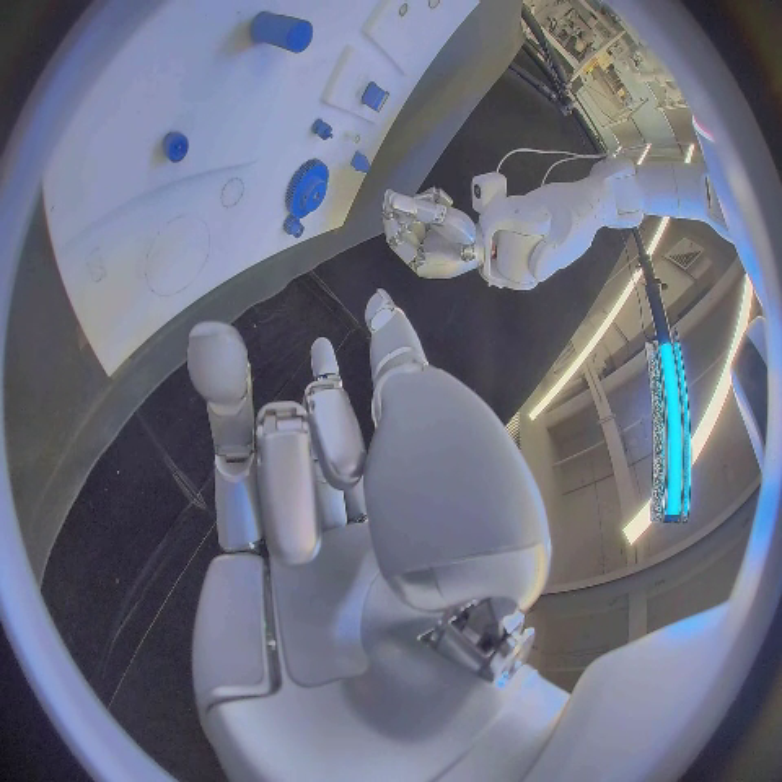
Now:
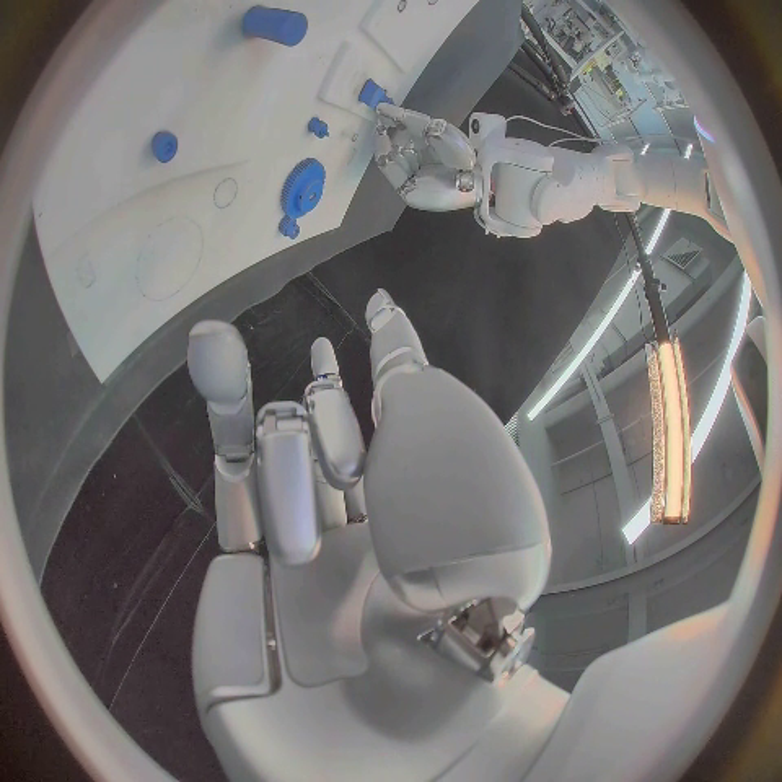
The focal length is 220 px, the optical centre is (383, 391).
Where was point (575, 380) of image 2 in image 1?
[577, 380]
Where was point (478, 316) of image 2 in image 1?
[479, 316]
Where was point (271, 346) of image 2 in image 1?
[273, 344]
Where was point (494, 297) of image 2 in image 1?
[495, 296]
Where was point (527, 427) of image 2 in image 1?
[528, 427]
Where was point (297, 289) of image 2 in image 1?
[300, 287]
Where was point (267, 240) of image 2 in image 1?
[272, 238]
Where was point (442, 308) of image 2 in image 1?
[443, 307]
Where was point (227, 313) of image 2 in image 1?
[231, 311]
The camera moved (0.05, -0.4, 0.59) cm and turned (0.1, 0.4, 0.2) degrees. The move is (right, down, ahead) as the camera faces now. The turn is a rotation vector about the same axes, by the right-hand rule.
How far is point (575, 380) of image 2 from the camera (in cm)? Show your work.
In image 1: (577, 380)
Lens distortion: too large to triangulate
Depth ≈ 210.1 cm
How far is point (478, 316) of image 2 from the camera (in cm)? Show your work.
In image 1: (479, 316)
Lens distortion: too large to triangulate
Depth ≈ 103.1 cm
